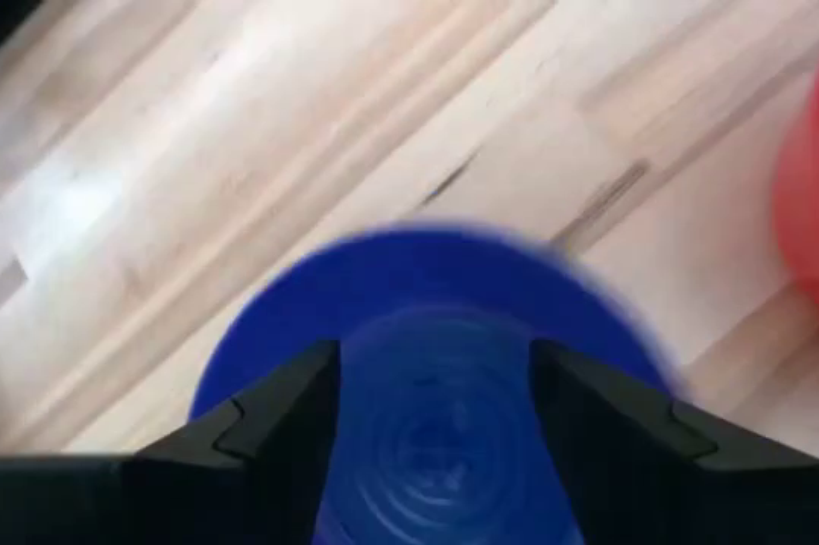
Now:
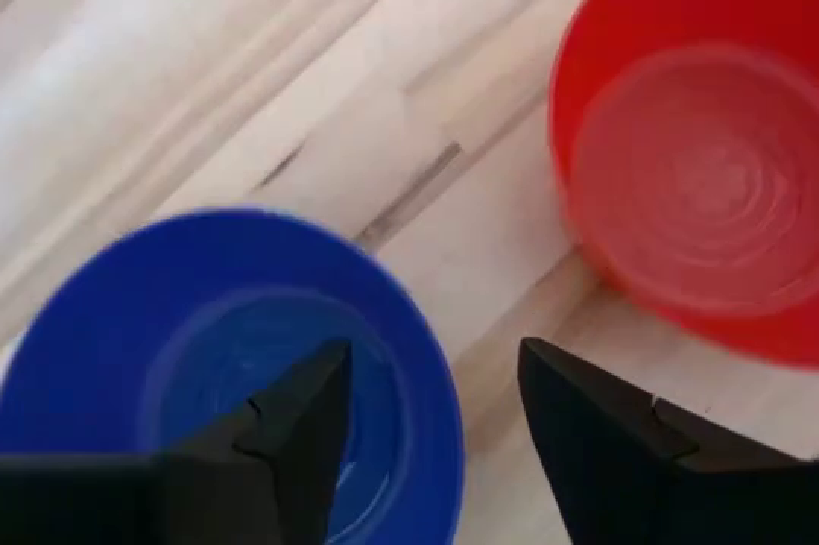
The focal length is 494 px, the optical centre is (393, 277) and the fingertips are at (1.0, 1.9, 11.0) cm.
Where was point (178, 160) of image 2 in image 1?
[339, 174]
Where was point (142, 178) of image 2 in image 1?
[302, 193]
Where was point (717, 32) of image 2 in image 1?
out of view
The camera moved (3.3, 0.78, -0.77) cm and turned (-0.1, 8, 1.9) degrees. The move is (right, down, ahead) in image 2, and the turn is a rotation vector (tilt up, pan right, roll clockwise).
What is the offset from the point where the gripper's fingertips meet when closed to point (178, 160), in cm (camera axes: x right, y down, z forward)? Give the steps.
Match in image 1: (339, 174)
Lens distortion: small
With the camera's turn undone = (339, 174) rotated by (0.1, -8, -1.9) degrees = (264, 173)
Disparity in x = 264 - 178 = 86 px
Pixels from centre = 264 - 393 = -129 px
Depth = (focal length * move right - pixels from centre * move ahead) / disparity = (494 * 3.3 - (-129) * (-0.77)) / 86 = (1630.2 - 99.33) / 86 = 1530.87 / 86 = 17.8 cm
Right of the camera = (x - centre x) * depth / focal length = (178 - 393) * 17.8 / 494 = -7.7 cm
Down from the camera = (y - centre y) * depth / focal length = (160 - 277) * 17.8 / 494 = -4.2 cm
Offset = (right, down, depth) - fingertips = (-7.7, -4.2, 17.8) - (1.0, 1.9, 11.0) = (-8.7, -6.1, 6.8) cm
Between the fingers? no
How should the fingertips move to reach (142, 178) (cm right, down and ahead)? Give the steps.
Match in image 1: (302, 193)
Lens distortion: small
With the camera's turn undone = (302, 193) rotated by (0.1, -8, -1.9) degrees = (225, 193)
Disparity in x = 225 - 142 = 83 px
Pixels from centre = 225 - 393 = -168 px
Depth = (focal length * move right - pixels from centre * move ahead) / disparity = (494 * 3.3 - (-168) * (-0.77)) / 83 = (1630.2 - 129.36) / 83 = 1500.84 / 83 = 18.1 cm
Right of the camera = (x - centre x) * depth / focal length = (142 - 393) * 18.1 / 494 = -9.2 cm
Down from the camera = (y - centre y) * depth / focal length = (178 - 277) * 18.1 / 494 = -3.6 cm
Offset = (right, down, depth) - fingertips = (-9.2, -3.6, 18.1) - (1.0, 1.9, 11.0) = (-10.2, -5.5, 7.1) cm
Between the fingers? no
